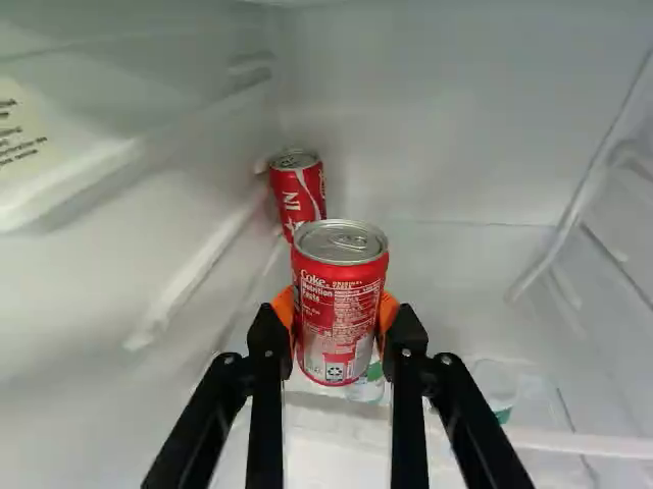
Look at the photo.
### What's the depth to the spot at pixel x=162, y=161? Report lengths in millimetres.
146 mm

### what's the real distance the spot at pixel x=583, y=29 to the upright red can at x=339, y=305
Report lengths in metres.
0.346 m

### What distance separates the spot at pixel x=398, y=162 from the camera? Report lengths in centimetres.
32.0 cm

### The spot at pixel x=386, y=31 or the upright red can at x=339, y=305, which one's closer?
the upright red can at x=339, y=305

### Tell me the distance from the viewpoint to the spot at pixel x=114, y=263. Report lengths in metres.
0.126 m

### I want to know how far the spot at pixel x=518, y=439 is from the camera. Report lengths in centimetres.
14.6 cm

